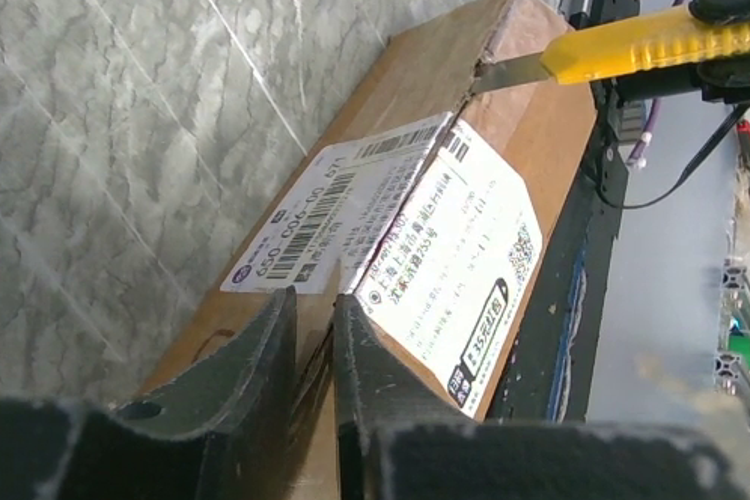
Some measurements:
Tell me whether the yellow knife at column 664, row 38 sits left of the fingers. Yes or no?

no

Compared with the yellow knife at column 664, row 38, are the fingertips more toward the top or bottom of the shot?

bottom

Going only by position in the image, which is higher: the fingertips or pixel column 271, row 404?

the fingertips

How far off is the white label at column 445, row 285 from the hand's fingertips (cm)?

4.4 centimeters

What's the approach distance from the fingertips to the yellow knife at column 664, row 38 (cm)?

6.8 centimeters

